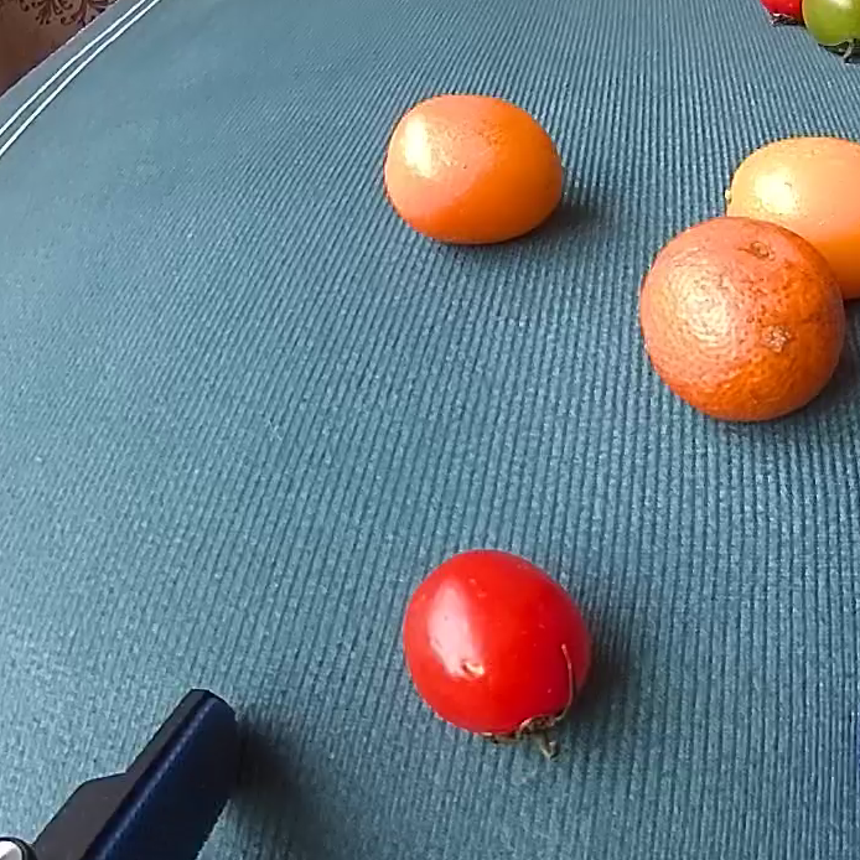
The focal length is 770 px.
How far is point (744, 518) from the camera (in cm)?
13.5
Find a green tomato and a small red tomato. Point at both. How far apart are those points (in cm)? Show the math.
Green tomato: pixel (844, 4), depth ≈ 22.3 cm
Small red tomato: pixel (492, 642), depth ≈ 10.1 cm
Offset in the image plane ≈ 23.0 cm
Depth offset = 22.3 - 10.1 = 12.2 cm
Straight-line distance = √(offset in the image plane² + depth offset²) = √(23.0² + 12.2²) = 26.0 cm
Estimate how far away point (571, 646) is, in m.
0.106
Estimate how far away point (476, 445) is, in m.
0.147
